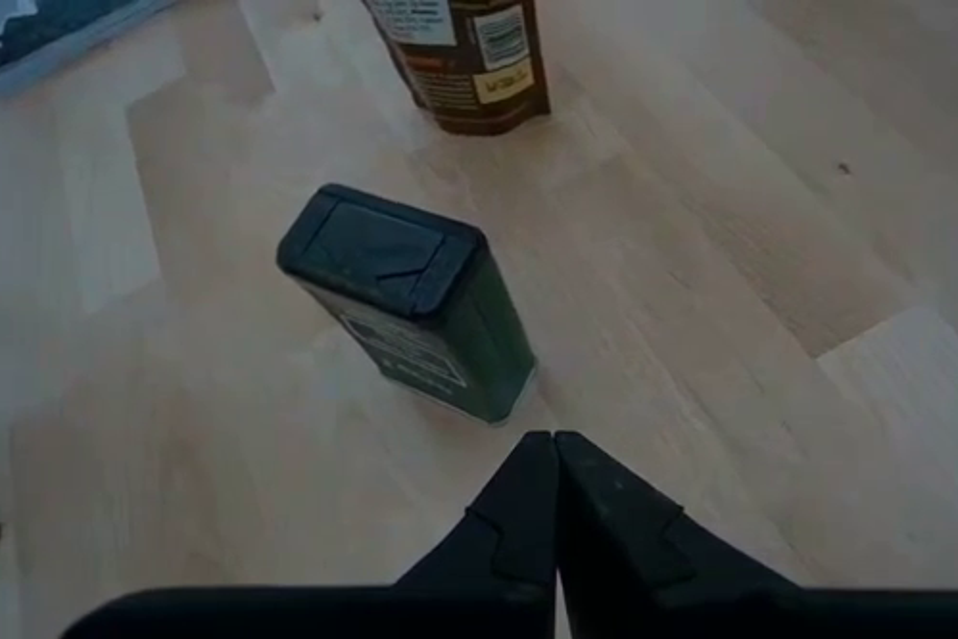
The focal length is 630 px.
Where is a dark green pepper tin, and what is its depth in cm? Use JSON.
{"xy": [394, 265], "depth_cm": 16.5}
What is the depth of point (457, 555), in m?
0.06
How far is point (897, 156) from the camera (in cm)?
23.7
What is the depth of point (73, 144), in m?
0.36
